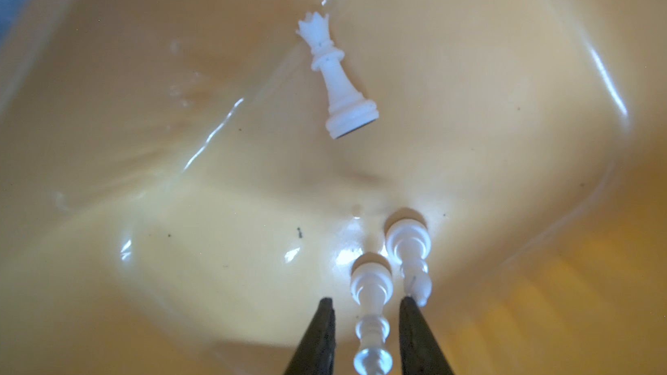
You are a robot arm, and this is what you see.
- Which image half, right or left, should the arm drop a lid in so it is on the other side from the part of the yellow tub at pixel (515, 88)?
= left
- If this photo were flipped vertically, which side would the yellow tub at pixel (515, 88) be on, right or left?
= right
